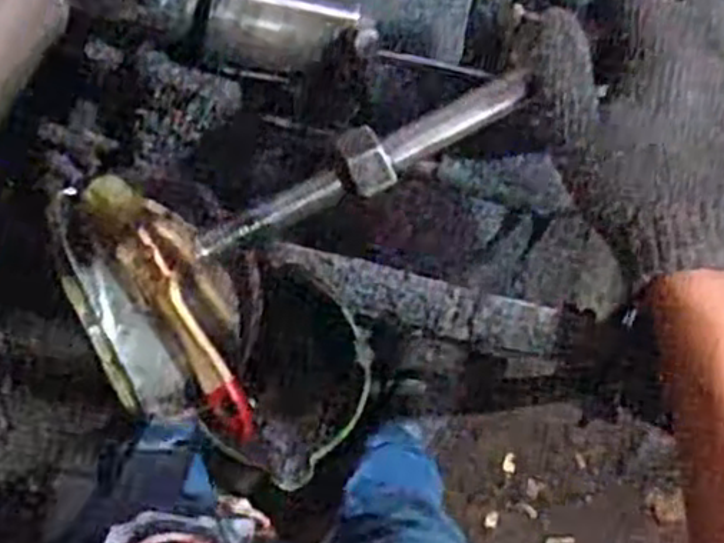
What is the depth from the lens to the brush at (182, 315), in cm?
58.5
